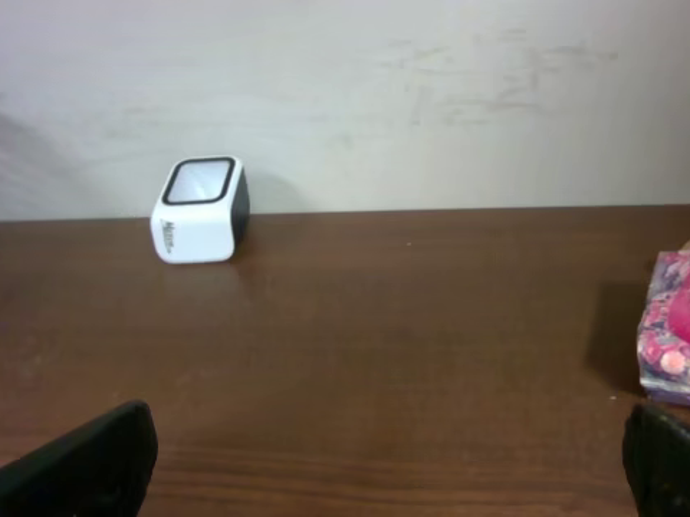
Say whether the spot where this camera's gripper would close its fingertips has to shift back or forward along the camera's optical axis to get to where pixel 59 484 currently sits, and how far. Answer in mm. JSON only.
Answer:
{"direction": "back", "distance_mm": 22}

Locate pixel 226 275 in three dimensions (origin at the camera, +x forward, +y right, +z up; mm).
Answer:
(521, -128, -18)

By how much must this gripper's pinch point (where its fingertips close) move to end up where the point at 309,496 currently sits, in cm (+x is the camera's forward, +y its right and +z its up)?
(18.1, -2.8, -10.5)

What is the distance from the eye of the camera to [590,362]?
0.343 meters

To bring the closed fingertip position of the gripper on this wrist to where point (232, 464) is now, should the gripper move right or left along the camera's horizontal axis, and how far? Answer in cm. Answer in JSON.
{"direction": "left", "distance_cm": 7.9}

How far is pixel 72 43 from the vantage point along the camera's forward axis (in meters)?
0.594

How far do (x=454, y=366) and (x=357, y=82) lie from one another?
14.65 inches

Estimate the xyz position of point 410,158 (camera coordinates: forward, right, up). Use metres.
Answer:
(0.601, 0.086, 0.130)

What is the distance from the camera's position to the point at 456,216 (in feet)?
1.970

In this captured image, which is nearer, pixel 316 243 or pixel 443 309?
pixel 443 309

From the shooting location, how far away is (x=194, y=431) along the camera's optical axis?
0.330 m

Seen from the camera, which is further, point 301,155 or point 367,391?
point 301,155

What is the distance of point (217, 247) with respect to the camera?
1.776ft

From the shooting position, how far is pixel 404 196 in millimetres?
626

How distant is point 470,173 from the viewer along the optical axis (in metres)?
0.597

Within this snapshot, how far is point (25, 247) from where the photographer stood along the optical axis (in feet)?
2.083

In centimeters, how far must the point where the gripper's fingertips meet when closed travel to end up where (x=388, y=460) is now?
21.7

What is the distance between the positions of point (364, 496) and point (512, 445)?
3.88 inches

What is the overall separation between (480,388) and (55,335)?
38.4cm

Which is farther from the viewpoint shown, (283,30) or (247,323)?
(283,30)

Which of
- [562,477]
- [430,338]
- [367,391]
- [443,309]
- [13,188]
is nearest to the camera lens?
[562,477]

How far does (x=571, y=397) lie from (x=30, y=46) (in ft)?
2.342

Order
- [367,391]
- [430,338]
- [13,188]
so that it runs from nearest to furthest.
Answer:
1. [367,391]
2. [430,338]
3. [13,188]

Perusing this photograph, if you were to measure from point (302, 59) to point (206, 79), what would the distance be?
12.5cm

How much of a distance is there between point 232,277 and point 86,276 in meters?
0.173

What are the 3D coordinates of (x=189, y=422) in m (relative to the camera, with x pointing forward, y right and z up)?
(0.337, -0.109, -0.116)

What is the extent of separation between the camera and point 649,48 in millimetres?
492
